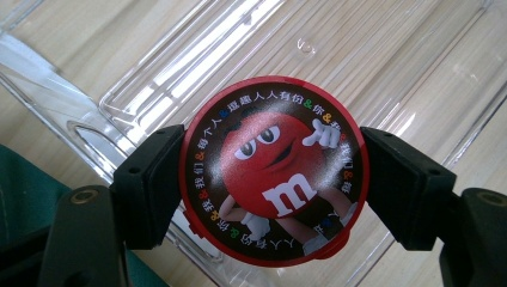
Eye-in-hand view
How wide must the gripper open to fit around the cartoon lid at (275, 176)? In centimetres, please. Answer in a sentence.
I'd put it at 5.7 cm.
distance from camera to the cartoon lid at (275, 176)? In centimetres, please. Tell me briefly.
7.6 cm or so.
